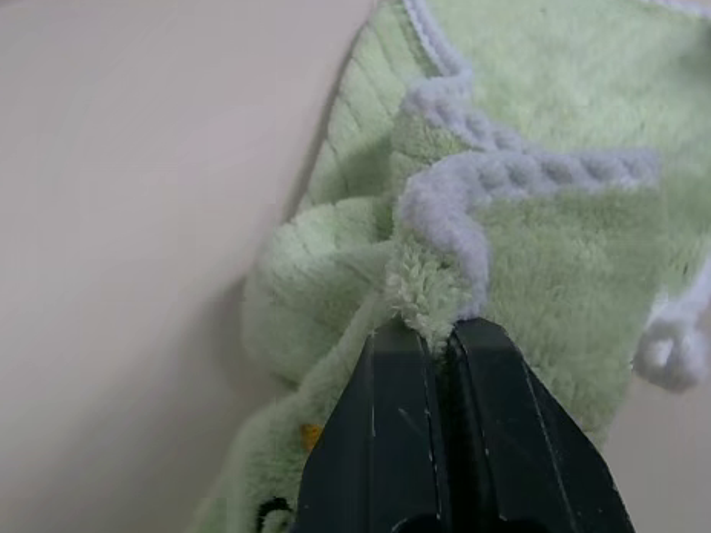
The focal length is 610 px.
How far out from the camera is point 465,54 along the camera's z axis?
0.885ft

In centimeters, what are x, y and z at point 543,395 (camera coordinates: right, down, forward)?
(2.2, 1.5, 7.0)

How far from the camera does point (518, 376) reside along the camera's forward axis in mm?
72

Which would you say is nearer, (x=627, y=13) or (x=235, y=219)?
(x=235, y=219)

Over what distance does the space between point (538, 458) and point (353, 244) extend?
0.084m

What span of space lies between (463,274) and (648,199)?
51 millimetres

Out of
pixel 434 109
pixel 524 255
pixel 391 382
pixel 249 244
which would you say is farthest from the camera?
pixel 249 244

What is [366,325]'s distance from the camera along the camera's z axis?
100 millimetres

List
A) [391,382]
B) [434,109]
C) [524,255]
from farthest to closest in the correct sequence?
[434,109] > [524,255] > [391,382]

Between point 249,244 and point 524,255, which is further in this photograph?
point 249,244

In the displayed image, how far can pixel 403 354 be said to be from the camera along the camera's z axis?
0.076 metres

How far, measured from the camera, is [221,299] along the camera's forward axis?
19.0 centimetres

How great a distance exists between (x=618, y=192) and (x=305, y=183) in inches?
5.15

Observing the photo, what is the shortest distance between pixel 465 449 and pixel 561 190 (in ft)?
0.205

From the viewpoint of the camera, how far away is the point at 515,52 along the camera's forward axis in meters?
0.269

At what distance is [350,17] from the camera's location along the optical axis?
0.299 m

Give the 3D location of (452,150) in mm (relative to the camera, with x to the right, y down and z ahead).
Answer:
(24, -28, 147)

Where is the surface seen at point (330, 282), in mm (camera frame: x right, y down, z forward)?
(-5, 3, 128)

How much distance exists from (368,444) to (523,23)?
271mm

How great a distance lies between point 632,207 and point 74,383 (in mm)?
154

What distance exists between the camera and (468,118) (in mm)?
154

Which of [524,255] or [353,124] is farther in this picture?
[353,124]

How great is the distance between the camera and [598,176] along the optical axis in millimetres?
115
